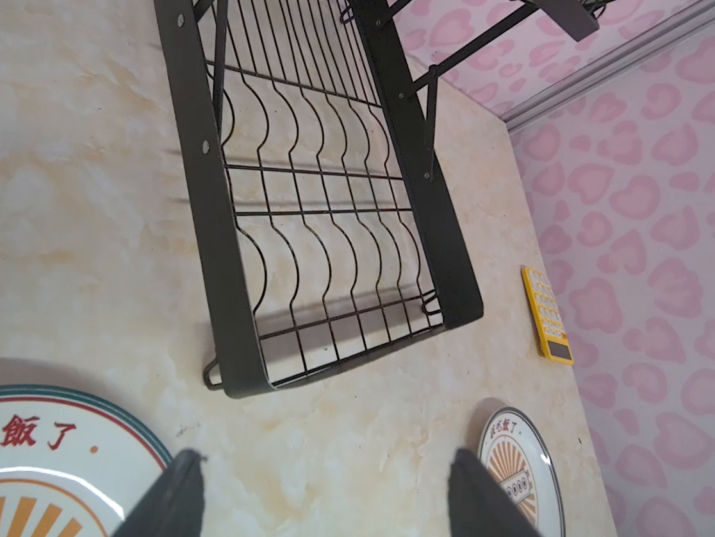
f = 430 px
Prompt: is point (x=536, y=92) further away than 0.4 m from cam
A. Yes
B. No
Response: A

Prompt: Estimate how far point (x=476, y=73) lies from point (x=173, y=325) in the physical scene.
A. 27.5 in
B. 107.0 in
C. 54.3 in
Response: A

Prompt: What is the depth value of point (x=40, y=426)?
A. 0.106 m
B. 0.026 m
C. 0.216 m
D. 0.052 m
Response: C

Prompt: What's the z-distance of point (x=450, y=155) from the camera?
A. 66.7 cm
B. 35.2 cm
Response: A

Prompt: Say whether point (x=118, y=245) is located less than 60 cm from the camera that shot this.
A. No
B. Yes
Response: B

